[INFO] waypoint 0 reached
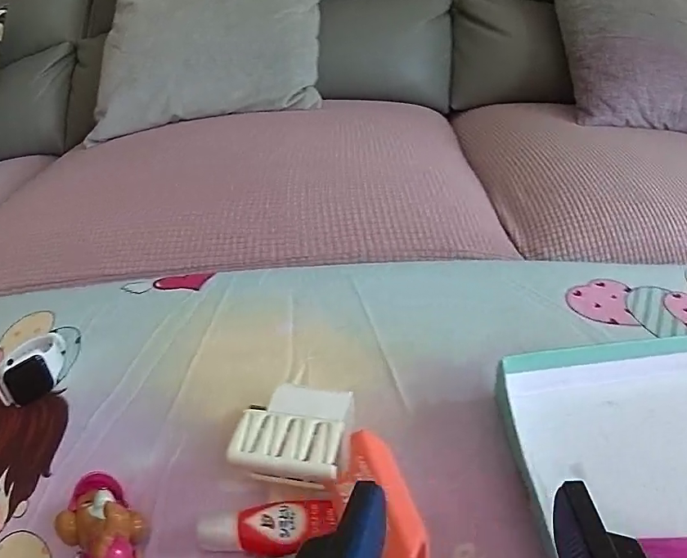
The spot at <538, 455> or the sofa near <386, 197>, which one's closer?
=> the spot at <538, 455>
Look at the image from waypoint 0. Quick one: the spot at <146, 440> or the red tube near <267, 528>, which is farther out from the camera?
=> the spot at <146, 440>
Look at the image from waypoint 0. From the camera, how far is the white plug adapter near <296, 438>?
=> 21.4 cm
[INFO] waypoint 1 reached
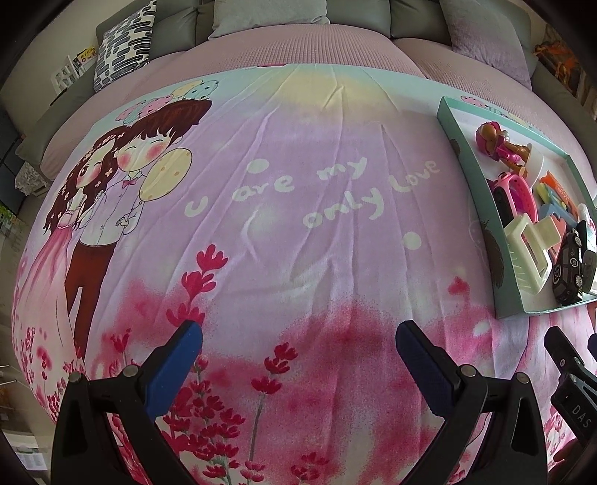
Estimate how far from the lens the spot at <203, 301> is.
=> 13.5 cm
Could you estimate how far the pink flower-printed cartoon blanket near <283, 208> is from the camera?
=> 15.8 cm
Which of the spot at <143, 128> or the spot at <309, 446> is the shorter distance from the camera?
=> the spot at <309, 446>
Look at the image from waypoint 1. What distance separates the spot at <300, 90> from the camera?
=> 22.0 cm
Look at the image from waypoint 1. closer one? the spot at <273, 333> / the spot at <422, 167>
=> the spot at <273, 333>
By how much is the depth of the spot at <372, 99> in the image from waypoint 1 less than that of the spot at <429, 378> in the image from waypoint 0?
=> 8.3 cm
